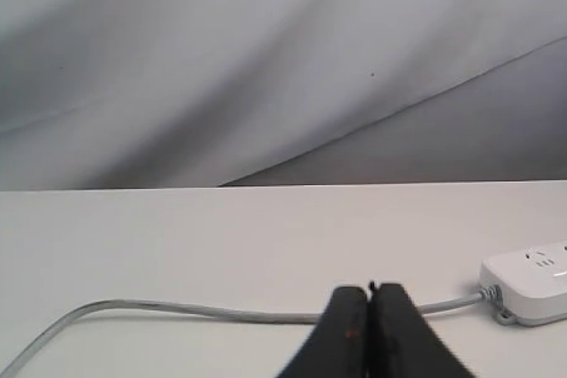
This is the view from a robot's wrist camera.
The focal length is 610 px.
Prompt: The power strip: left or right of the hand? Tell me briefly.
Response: That's right.

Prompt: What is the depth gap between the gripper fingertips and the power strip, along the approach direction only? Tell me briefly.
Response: Around 34.0cm to go.

